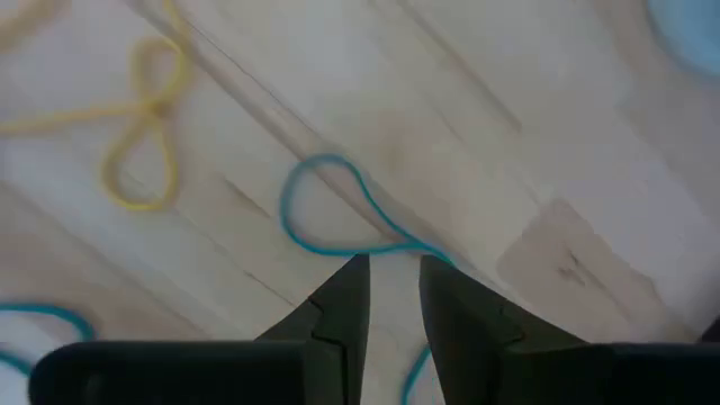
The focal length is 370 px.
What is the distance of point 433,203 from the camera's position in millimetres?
148

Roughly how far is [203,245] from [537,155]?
0.14 metres

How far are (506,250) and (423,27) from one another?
0.10 metres

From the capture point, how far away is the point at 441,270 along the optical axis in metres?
0.09

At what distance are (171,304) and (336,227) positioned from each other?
0.07 meters

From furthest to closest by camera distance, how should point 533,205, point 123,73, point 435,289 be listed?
1. point 533,205
2. point 123,73
3. point 435,289

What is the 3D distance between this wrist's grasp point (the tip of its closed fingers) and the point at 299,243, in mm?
49

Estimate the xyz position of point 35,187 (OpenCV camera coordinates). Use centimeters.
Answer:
(-11.6, -0.6, 12.8)

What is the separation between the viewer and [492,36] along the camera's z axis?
143 millimetres

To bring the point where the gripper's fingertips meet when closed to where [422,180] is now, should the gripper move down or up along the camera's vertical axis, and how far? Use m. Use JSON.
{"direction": "up", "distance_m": 0.028}

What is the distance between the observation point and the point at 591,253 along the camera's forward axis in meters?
0.16

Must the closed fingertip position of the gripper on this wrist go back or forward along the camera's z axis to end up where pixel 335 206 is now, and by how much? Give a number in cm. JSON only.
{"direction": "forward", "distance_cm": 3.4}

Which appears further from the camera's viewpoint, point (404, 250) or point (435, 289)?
point (404, 250)

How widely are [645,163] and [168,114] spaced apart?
0.642 ft

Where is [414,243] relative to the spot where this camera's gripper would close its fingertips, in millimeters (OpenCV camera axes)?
(11, -3, 39)

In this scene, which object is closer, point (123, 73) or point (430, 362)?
point (123, 73)

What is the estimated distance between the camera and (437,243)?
0.15 m

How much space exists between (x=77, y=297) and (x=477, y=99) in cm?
17.0

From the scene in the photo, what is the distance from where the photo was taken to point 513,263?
0.15 metres

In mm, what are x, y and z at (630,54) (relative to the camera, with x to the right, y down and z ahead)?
(112, -63, 151)

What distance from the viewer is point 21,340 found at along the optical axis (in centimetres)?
13.4

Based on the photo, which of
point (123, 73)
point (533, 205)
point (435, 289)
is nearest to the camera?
point (435, 289)

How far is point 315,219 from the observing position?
0.14m

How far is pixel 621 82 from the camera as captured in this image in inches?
5.98

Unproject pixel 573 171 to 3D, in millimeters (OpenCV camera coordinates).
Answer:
(89, -14, 154)

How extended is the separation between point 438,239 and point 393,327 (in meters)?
0.04
